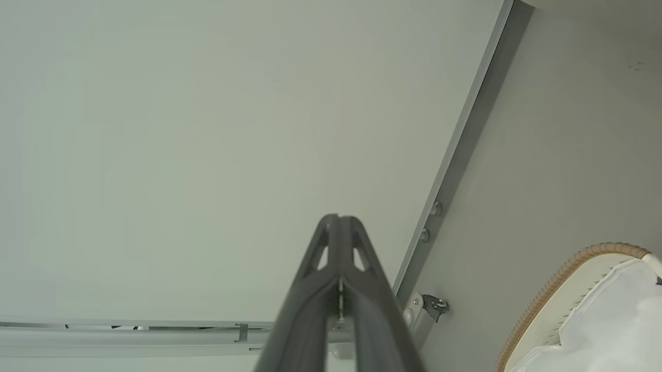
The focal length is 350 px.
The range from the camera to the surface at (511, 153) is 0.73 m.
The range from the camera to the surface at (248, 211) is 0.82 m.
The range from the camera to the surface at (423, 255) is 1.01 m.
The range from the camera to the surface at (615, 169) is 0.51 m.
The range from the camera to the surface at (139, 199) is 0.74 m.
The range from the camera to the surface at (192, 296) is 0.90 m.
